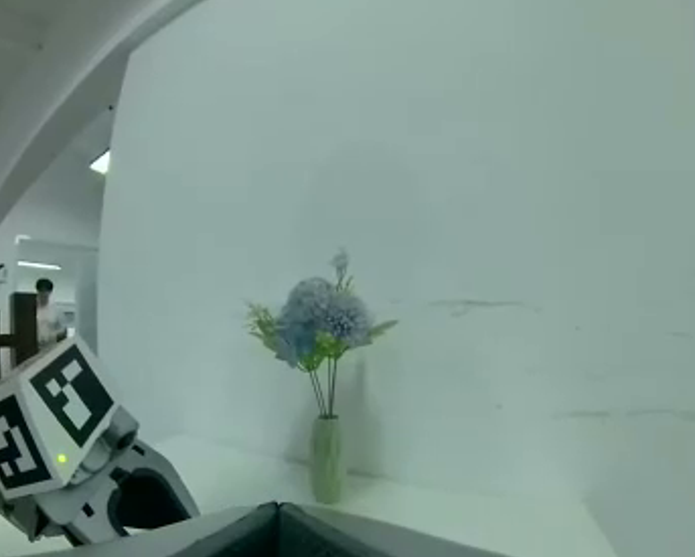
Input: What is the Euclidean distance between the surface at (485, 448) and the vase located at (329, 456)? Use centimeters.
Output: Approximately 23.6 centimetres.
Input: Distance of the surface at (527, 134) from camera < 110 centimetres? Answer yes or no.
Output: Yes
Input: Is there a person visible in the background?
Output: Yes, at the far left
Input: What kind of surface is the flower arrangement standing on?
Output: It stands on a plain white surface in front of a pale wall.
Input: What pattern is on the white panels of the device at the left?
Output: Black and white square markers
